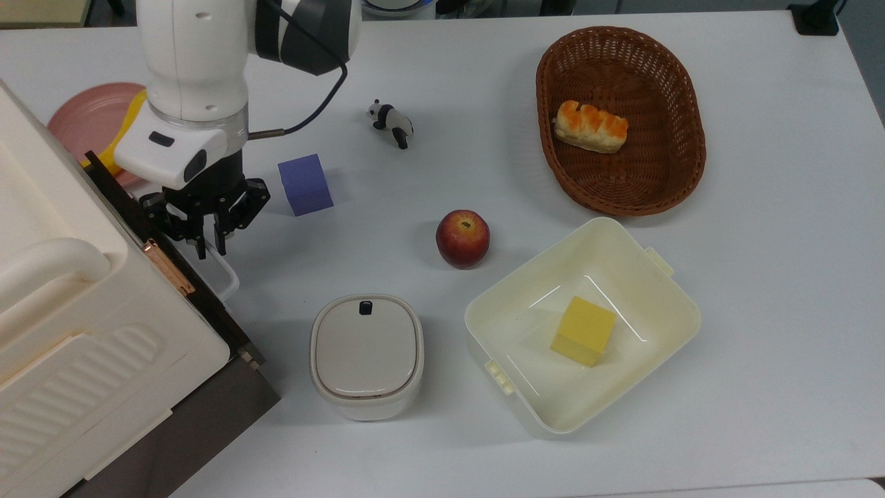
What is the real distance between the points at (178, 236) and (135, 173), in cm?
15.2
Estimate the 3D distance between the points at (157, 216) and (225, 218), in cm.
7.0
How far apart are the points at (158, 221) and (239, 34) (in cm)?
24.4
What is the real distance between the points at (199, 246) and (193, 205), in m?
0.08
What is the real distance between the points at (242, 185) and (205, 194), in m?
0.06
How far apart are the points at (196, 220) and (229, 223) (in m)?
0.04
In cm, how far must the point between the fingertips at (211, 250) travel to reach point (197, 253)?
1.9
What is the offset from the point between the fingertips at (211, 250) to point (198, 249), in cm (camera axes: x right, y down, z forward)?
-0.7, -0.1, -2.0
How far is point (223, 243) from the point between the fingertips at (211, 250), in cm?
2.7
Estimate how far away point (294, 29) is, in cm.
55.6
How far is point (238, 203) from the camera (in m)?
0.71
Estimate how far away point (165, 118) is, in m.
0.54
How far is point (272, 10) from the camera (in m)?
0.55
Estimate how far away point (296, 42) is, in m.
0.56
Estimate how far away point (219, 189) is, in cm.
62.1
